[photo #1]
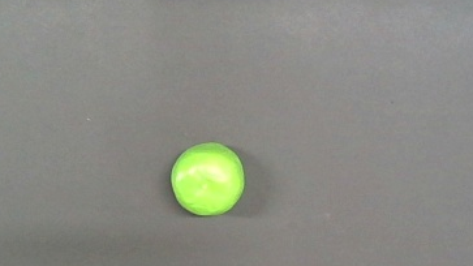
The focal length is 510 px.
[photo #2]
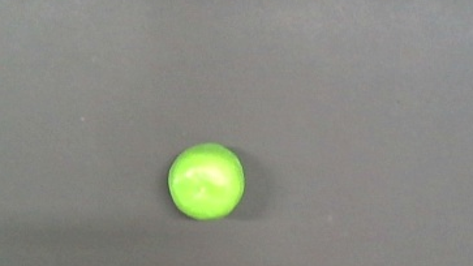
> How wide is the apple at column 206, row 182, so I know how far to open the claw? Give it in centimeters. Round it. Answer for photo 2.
Roughly 8 cm.
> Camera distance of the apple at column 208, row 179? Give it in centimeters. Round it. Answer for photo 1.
I'd say 51 cm.
